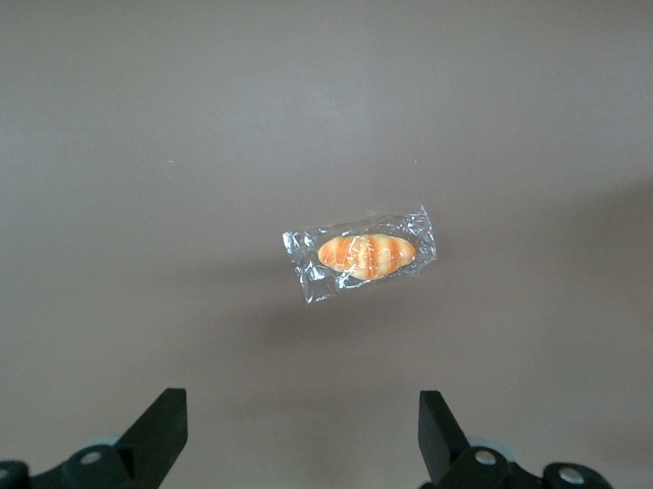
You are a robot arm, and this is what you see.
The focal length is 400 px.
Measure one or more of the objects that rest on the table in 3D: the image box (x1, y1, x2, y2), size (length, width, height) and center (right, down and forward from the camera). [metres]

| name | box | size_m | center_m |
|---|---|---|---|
| plastic wrapped bread roll | [283, 207, 437, 303] | [0.206, 0.104, 0.030] | [0.052, 0.013, 0.556] |

